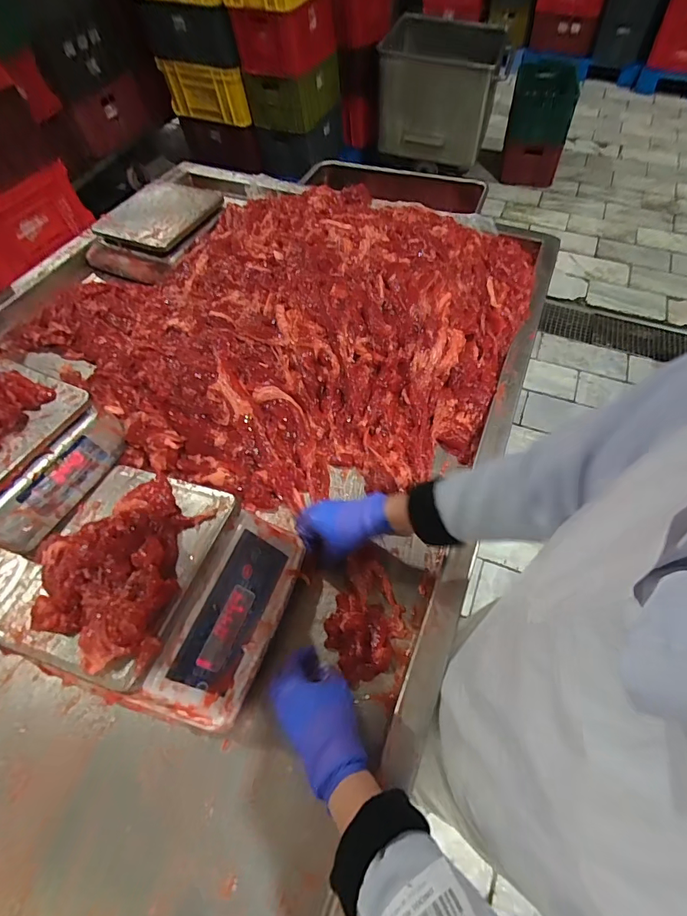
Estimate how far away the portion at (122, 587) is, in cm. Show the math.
Edge pixels: (165, 476), (83, 667)
Actual size ≈ 21.0 cm
Size in the image = √((165 - 83)² + (667 - 476)²) = 208 px
Focal length ≈ 420 px
Depth = focal length · actual size / size in the image = 420 · 21.0 / 208 = 42.4 cm
